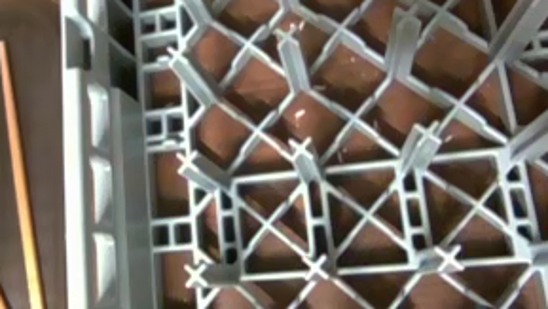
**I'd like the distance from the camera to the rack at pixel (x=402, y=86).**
around 368 mm

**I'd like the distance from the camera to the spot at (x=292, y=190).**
around 359 mm

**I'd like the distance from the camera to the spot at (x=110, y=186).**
around 318 mm

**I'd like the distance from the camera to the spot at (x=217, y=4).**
around 385 mm

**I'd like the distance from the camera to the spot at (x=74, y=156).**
around 286 mm

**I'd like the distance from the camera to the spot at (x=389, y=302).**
around 344 mm

